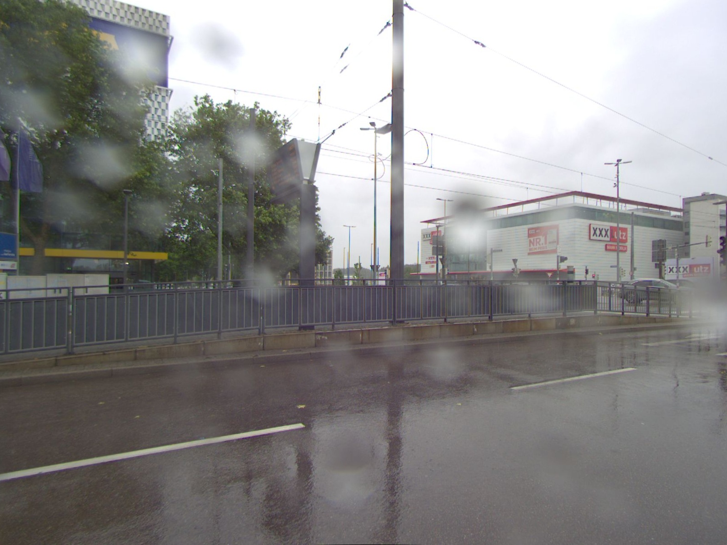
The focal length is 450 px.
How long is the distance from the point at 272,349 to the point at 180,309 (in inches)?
64.0

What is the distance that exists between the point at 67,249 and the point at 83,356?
1919 inches

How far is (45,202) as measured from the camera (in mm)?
31970

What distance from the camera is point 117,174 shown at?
99.2ft

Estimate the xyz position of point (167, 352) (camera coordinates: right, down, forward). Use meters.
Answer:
(-3.10, 1.21, 7.11)

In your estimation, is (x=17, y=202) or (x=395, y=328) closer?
(x=395, y=328)

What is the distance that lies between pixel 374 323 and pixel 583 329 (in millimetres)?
6120

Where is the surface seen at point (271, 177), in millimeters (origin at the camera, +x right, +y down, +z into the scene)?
(-2004, -1982, 9753)

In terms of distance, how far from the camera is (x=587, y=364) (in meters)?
12.9

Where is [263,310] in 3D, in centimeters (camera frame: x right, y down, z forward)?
(-179, 66, 805)

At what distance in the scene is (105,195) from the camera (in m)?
36.8

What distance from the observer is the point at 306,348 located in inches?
314

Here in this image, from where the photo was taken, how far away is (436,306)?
1007 centimetres

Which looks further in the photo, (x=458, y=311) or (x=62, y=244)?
(x=62, y=244)

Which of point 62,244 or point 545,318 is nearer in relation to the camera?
point 545,318

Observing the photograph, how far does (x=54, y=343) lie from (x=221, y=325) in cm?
235

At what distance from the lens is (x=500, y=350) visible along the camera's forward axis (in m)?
10.8

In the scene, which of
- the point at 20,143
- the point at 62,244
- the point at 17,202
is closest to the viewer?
the point at 20,143

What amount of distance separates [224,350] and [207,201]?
31071mm

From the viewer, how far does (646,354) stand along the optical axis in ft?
47.5

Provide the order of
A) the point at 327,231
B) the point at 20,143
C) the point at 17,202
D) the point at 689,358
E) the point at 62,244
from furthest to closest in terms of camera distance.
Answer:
1. the point at 327,231
2. the point at 62,244
3. the point at 17,202
4. the point at 20,143
5. the point at 689,358

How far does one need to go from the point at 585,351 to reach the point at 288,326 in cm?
886

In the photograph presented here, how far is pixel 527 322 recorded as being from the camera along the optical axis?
37.5 feet
